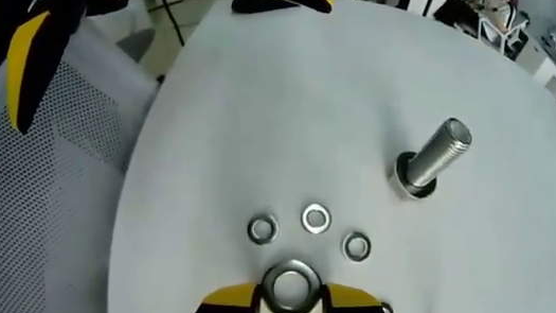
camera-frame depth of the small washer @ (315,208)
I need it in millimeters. 143 mm.
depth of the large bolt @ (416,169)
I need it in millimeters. 123 mm.
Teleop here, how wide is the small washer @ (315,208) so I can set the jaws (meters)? 0.018 m.
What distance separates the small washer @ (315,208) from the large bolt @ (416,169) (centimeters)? 7.1 cm.
